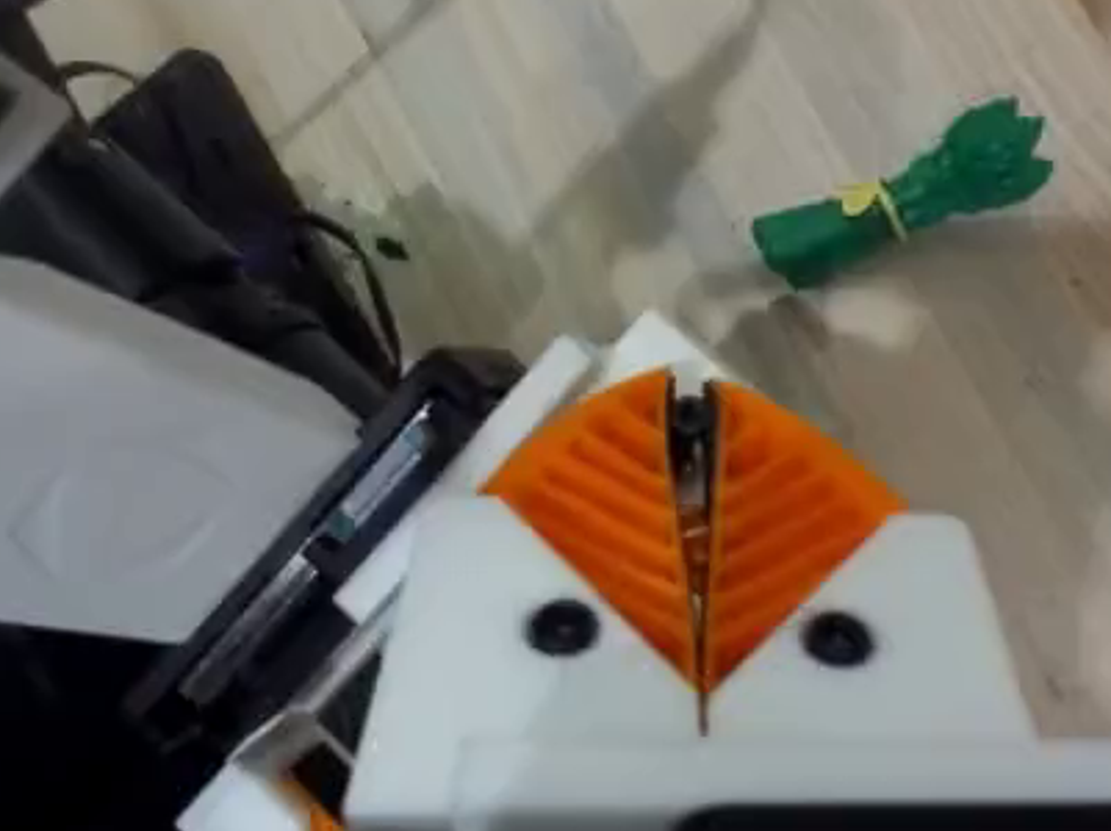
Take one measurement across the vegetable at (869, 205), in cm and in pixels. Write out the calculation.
Physical size ≈ 9.7 cm
Edges: (758, 250), (1041, 136)
Size in pixels = √((1041 − 758)² + (250 − 136)²) = 305 px
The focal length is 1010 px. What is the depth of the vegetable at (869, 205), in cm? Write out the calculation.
Distance = focal length × physical size / size in pixels = 1010 × 9.7 / 305 = 32.1 cm
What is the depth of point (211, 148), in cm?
41.3
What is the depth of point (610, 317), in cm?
38.9
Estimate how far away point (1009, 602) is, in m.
0.363
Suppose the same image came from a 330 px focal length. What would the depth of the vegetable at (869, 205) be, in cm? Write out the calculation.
Distance = focal length × physical size / size in pixels = 330 × 9.7 / 305 = 10.5 cm
